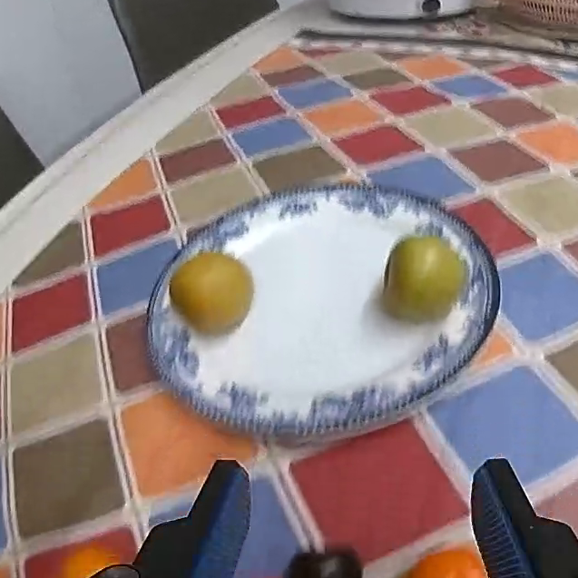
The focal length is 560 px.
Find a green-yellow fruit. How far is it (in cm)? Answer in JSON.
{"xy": [208, 285], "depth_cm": 31.2}
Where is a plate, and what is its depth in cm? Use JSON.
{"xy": [314, 358], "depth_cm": 31.7}
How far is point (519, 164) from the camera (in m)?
0.45
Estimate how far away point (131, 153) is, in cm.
53.3
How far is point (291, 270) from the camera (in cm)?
37.1
